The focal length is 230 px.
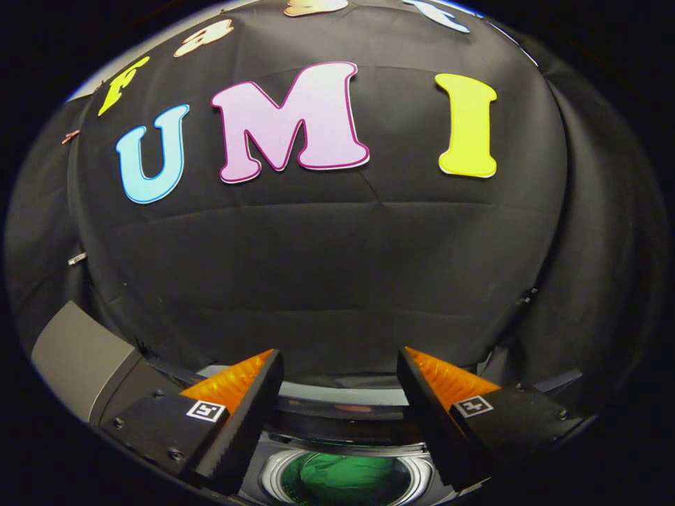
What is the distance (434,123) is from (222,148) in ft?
1.733

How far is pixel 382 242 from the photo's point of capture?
0.557 meters

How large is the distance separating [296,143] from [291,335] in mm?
662

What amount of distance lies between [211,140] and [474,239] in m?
0.767

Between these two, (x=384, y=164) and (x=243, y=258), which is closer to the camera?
(x=384, y=164)

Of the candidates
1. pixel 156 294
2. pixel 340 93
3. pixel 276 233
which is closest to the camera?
pixel 340 93

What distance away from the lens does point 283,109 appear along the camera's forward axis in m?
0.420

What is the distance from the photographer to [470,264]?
1.832 ft

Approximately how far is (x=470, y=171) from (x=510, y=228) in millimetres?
244

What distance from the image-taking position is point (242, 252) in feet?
1.941

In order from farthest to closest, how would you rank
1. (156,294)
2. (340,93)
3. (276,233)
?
(156,294) → (276,233) → (340,93)

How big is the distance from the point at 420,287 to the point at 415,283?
0.023 metres

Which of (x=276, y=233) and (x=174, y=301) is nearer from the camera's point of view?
(x=276, y=233)

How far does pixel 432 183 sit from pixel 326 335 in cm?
60.6

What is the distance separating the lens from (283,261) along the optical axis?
59.6cm

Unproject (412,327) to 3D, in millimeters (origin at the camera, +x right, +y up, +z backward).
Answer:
(238, -273, -657)

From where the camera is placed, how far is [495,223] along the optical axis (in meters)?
0.521

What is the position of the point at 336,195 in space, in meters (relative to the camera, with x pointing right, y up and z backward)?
(-0.003, 0.156, -0.515)

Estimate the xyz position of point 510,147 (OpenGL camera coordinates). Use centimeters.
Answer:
(48.0, 34.2, -41.9)

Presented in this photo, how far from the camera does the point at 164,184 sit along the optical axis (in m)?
0.496

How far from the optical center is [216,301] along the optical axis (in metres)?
0.670

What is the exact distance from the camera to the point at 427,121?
419 mm
